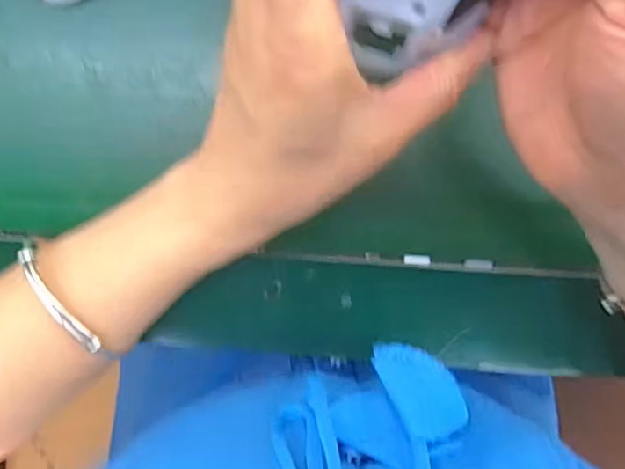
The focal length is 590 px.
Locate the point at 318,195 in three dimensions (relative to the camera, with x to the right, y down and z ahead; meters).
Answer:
(0.001, -0.015, 0.222)

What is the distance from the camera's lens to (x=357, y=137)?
0.214 metres

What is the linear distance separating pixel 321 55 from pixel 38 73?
164 millimetres

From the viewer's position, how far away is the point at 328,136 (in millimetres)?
205

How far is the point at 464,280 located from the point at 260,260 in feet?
0.329

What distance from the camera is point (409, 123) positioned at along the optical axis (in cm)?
21.9

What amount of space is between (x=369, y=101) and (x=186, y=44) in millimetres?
109

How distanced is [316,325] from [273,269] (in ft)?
0.120

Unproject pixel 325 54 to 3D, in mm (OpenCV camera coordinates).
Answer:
(3, -57, 187)

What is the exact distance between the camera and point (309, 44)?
0.183 meters

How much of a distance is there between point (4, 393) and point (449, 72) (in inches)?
8.89

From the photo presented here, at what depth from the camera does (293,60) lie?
18.6 centimetres

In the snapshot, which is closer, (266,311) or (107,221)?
(107,221)

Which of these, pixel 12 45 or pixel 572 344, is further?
pixel 572 344

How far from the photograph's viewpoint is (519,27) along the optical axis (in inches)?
8.77

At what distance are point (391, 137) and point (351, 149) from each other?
1.6 centimetres

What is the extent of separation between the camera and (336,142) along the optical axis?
208mm

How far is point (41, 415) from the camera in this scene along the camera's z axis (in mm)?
261

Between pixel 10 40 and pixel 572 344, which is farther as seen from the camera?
pixel 572 344

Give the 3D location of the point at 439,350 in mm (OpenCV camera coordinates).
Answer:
(59, 56, 305)

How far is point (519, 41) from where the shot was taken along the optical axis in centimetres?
22.5
